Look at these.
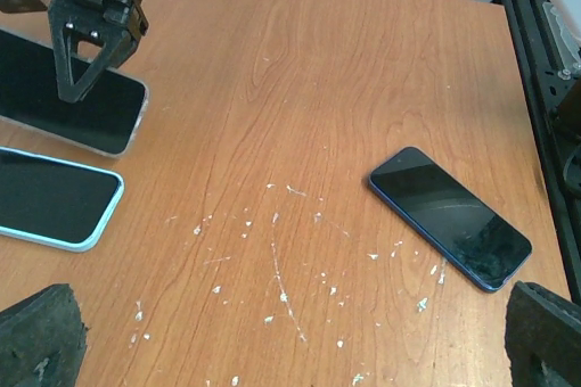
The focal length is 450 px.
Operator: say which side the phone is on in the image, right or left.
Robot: Right.
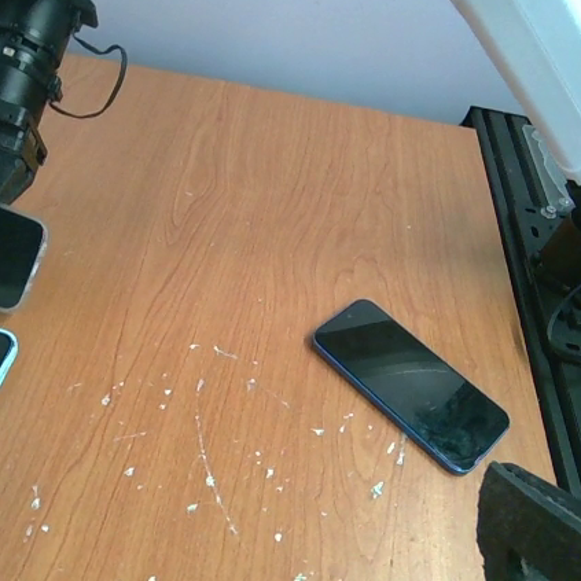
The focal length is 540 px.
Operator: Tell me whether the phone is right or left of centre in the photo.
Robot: Right.
